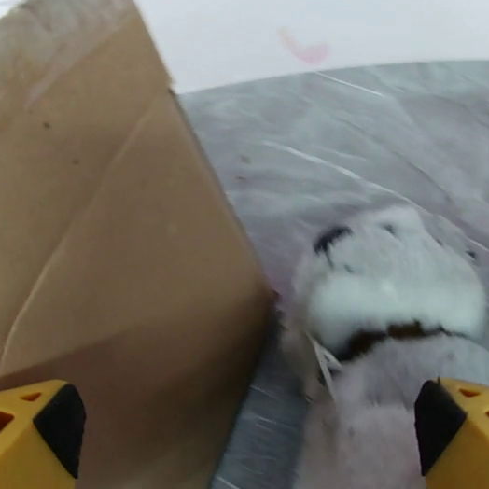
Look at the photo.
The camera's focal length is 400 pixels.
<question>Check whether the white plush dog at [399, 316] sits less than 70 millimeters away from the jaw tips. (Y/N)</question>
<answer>N.</answer>
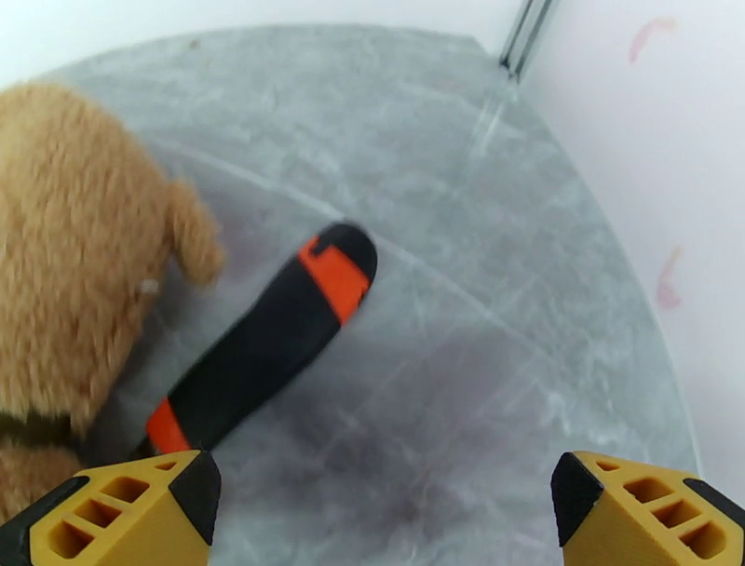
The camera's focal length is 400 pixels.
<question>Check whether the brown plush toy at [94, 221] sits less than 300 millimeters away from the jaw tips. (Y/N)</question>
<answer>Y.</answer>
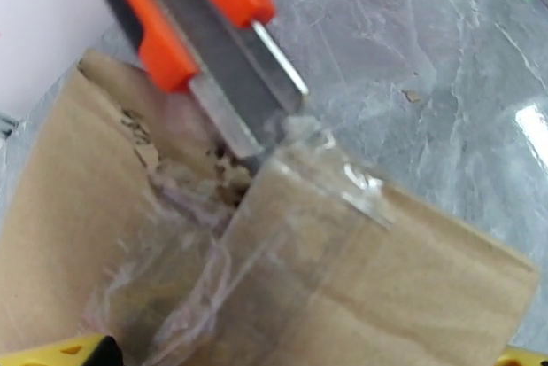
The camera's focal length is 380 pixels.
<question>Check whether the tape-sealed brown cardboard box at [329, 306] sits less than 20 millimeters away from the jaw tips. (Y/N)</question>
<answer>N.</answer>
